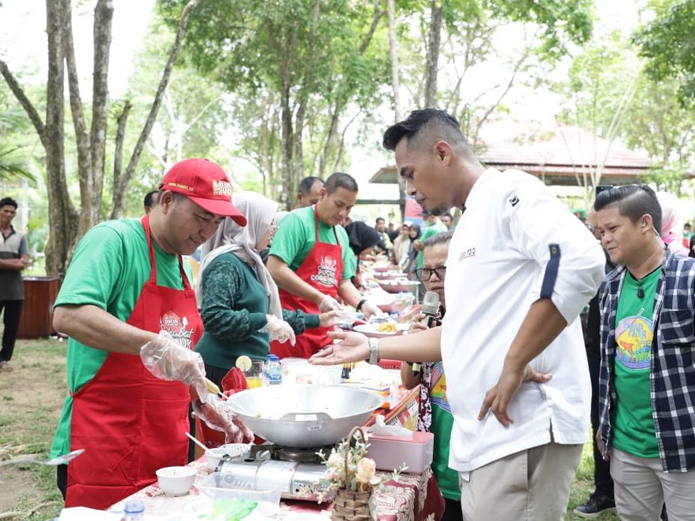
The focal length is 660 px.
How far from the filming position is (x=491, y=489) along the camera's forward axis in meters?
1.77

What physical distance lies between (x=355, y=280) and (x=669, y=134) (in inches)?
885

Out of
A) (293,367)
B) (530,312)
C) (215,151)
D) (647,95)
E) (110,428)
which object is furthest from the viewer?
(215,151)

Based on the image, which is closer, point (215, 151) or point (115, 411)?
point (115, 411)

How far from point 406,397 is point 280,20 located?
12450 mm

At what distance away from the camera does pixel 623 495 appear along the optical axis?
9.43 ft

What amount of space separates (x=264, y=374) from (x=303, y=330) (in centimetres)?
74

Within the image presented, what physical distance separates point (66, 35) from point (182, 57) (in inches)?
273

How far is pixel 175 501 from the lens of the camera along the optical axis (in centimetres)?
187

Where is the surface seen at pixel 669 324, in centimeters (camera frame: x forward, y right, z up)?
(266, 128, -25)

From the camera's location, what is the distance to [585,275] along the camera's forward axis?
5.31 ft

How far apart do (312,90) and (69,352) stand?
13707 millimetres

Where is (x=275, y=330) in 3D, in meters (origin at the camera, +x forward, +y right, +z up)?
(3.20, -0.35, -0.34)

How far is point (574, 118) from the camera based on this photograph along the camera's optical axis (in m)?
23.6

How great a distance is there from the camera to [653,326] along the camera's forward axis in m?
2.71

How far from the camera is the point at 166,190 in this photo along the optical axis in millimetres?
2279

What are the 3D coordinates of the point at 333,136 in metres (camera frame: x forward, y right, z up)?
(18.12, -0.39, 3.38)

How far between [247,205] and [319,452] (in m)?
1.80

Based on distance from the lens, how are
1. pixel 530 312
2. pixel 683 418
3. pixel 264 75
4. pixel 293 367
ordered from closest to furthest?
pixel 530 312, pixel 683 418, pixel 293 367, pixel 264 75

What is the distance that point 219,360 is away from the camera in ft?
10.5

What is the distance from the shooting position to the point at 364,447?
1.69 m

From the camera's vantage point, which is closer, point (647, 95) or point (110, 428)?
point (110, 428)

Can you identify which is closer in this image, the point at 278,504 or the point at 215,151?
the point at 278,504
